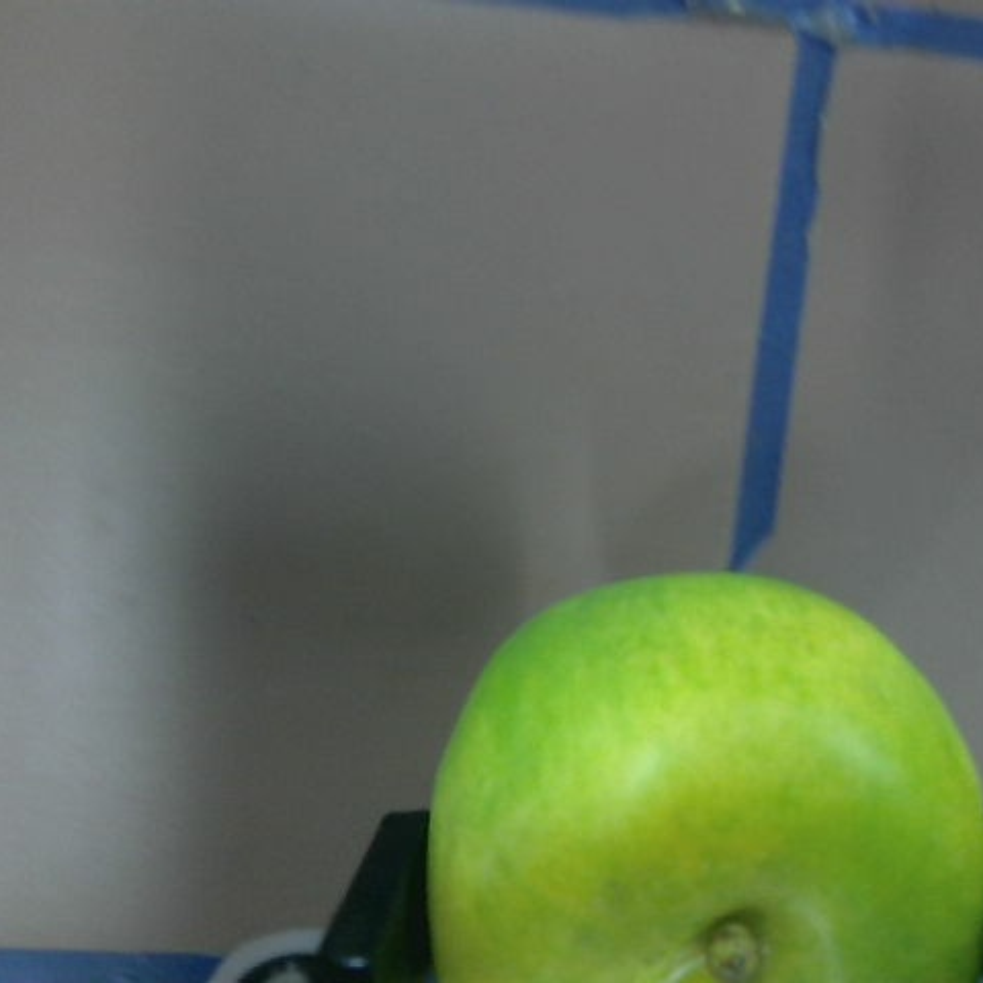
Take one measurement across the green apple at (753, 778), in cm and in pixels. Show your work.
Real span ~ 7.7 cm
Opposite edges: (437, 778), (977, 778)
Apparent span = 977 - 437 = 540 px
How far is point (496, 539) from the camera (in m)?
0.231
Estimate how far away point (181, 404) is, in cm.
22.1
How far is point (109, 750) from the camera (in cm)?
23.0
